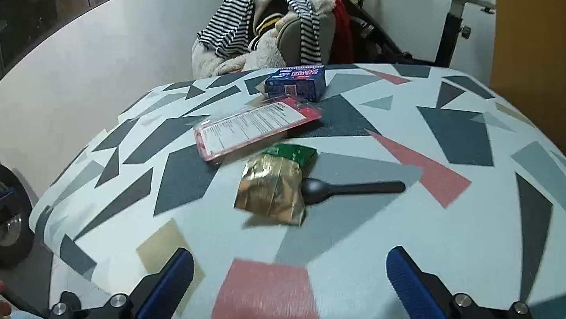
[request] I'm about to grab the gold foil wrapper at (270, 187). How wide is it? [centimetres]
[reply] 5.1 centimetres
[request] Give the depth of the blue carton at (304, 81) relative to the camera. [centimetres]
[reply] 34.6 centimetres
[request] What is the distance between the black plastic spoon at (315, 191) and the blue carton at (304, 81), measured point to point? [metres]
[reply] 0.216 metres
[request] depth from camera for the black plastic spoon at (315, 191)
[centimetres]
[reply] 20.4 centimetres
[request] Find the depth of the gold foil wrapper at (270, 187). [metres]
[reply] 0.192 metres
